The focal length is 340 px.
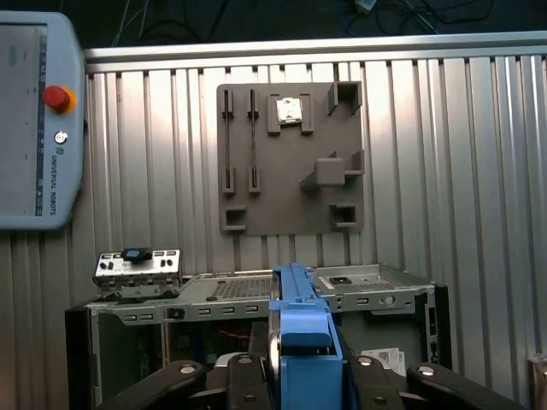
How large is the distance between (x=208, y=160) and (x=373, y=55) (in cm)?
28.9

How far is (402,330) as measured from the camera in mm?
330

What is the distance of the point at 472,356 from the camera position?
0.489 m

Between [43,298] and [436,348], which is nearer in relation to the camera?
[436,348]

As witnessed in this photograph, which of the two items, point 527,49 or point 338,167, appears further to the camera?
point 527,49

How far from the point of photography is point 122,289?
357 mm

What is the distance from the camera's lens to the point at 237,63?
494 millimetres

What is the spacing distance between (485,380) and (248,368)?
1.764 ft

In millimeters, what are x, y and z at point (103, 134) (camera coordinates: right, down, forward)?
(-246, -109, 488)

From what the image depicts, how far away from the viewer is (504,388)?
1.606ft

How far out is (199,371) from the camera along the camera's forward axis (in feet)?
0.339

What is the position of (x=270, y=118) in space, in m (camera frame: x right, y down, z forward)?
(-0.004, -0.128, 0.476)

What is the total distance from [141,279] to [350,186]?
0.302 meters

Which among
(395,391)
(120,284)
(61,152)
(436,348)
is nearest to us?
(395,391)

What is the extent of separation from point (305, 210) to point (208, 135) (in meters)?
0.177

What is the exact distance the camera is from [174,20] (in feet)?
4.345

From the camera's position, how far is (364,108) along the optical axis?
0.499 meters

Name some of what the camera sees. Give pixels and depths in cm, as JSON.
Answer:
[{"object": "grey moulded parts tray", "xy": [291, 158], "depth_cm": 48.4}, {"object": "pale grey teach pendant", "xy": [38, 120], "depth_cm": 45.3}]
